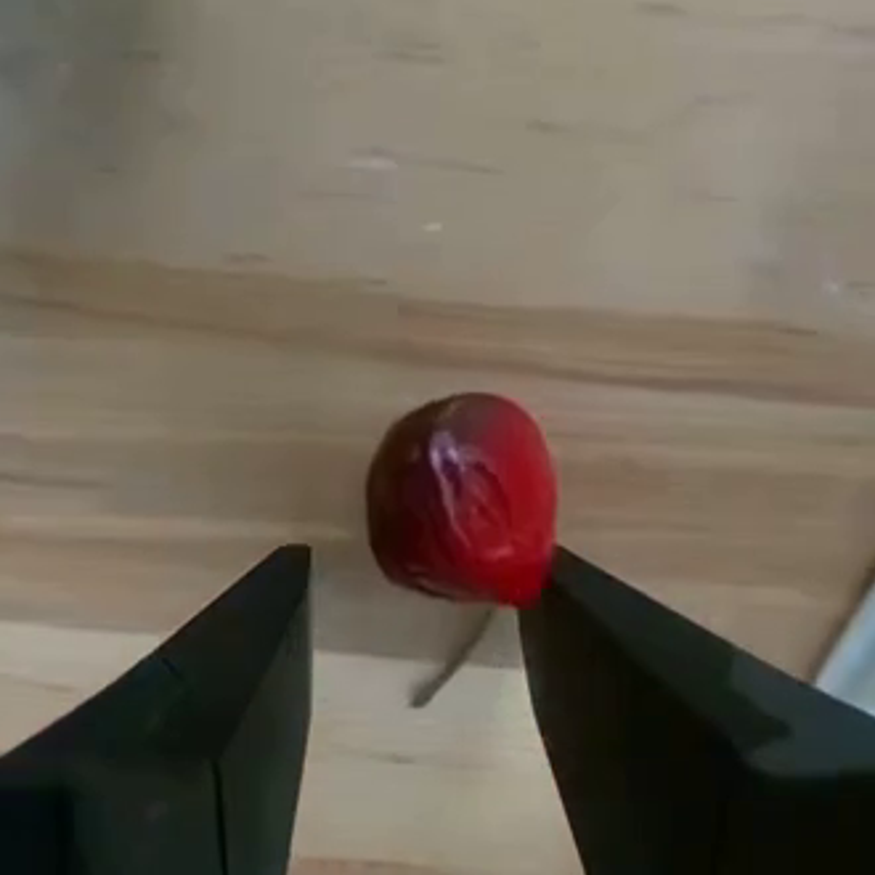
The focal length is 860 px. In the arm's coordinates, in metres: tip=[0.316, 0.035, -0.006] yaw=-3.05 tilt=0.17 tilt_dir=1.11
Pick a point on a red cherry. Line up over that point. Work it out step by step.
Red cherry: pixel (462, 499)
Spot straight below the gripper: (428, 577)
Error right in the picture ≈ 0.003 m
Error up in the picture ≈ 0.018 m
Picture right, in the arm's axes = (cos(yaw), sin(yaw)) = (cos(-3.05), sin(-3.05)) = (-0.996, -0.091)
Picture up, in the arm's axes = (-sin(yaw), cos(yaw)) = (0.091, -0.996)
Move = error right * picture right + error up * picture up = 0.003 * (-0.996, -0.091) + 0.018 * (0.091, -0.996) = (-0.001, -0.018) m
Target = tip + move = (0.316, 0.035) + (-0.001, -0.018) = (0.315, 0.017) m
Length of the move = sqrt((-0.001)^2 + (-0.018)^2) = 0.018 m
Lined up already (within 0.02 m)? 0.018 < 0.02, so yes
